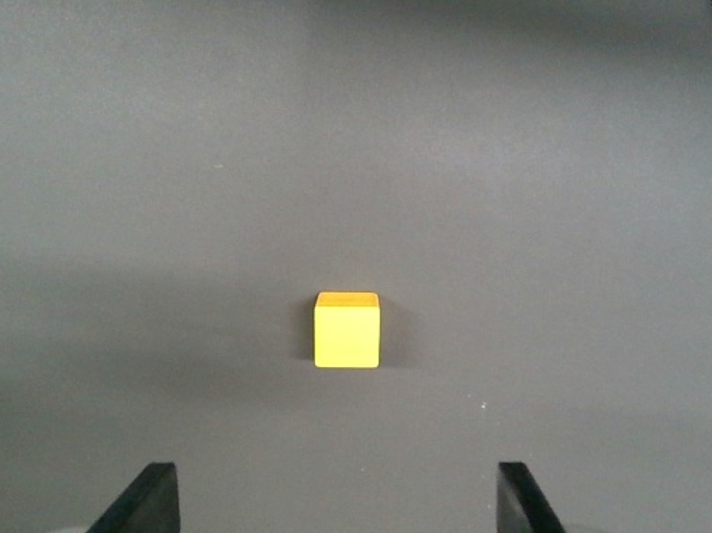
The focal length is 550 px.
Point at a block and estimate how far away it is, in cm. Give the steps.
Position in the image: (348, 315)
Endpoints: (314, 330), (379, 330)
Span in the image = 379 − 314 = 65 px
True span ≈ 5.0 cm
Distance = focal length × true span ÷ span in the image = 550 × 5.0 ÷ 65 = 42.3 cm
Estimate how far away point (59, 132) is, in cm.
43.2
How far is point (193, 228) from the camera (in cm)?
45.1
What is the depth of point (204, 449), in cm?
49.6
